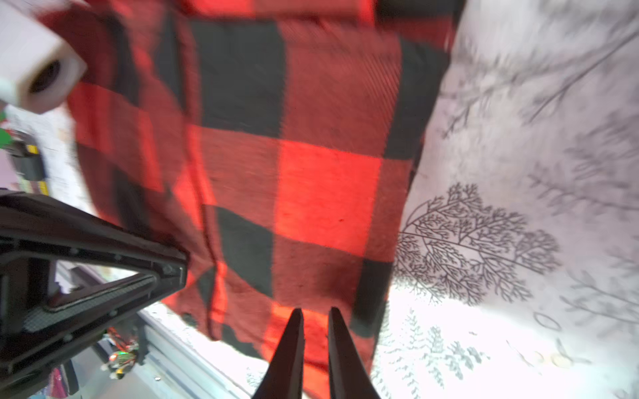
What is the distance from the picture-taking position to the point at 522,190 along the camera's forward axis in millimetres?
86

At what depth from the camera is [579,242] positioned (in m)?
0.081

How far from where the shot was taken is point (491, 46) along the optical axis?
0.265 ft

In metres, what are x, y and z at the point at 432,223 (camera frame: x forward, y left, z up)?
(0.103, -0.053, -0.012)

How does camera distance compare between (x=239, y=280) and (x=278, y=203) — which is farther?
(x=239, y=280)

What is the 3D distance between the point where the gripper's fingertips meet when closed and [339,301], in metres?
0.013

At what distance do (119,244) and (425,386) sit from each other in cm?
17.1

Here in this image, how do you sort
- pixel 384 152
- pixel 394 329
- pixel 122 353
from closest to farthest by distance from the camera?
1. pixel 384 152
2. pixel 394 329
3. pixel 122 353

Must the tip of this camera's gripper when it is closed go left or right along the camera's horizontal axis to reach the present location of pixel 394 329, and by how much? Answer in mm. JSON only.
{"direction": "right", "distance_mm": 44}

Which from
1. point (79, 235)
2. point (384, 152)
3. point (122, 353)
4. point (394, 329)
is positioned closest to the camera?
point (384, 152)

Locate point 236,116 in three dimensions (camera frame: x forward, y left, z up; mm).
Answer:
(84, 30, 27)

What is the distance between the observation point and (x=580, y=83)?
0.239 feet

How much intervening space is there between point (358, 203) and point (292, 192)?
2.6 cm

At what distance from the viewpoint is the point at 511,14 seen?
0.077 m

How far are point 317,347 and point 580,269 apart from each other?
110 millimetres

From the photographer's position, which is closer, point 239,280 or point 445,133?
point 445,133

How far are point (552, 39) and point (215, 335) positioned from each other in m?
0.211

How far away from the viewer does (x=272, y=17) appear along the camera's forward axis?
0.236ft

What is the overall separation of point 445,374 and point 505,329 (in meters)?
0.040

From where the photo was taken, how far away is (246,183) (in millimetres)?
92

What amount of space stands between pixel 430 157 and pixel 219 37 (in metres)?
0.093

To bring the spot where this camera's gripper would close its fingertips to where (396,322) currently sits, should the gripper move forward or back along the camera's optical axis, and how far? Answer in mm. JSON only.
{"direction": "forward", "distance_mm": 28}

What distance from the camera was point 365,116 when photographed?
0.072 metres

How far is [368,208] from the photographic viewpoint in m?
0.082

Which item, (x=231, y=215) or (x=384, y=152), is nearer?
(x=384, y=152)

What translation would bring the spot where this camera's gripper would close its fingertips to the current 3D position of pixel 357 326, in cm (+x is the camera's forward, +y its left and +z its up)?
(0.5, -1.9, -0.4)

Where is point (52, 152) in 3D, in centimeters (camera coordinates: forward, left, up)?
(31.4, 37.1, 5.5)
